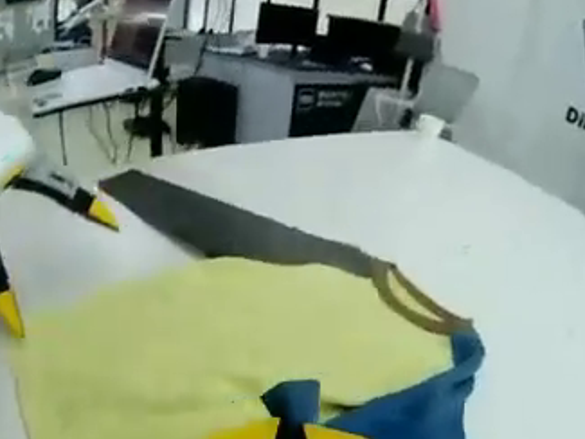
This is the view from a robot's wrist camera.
(1) Which of these is closer to the viewer: point <2, 389> or point <373, 65>?
Solution: point <2, 389>
(2) Point <389, 292> or point <310, 80>, which one's closer?
Solution: point <389, 292>
(3) Can you measure point <236, 193> to point <319, 362>, in centimeters?
Solution: 34.5 cm
(4) ok so point <319, 362> and point <234, 189>, which one is further away from the camera in this shot
Solution: point <234, 189>
(5) Based on this photo, what's the distance between point <310, 80> and point <373, 65>, in centimeters?
Solution: 74.3 cm
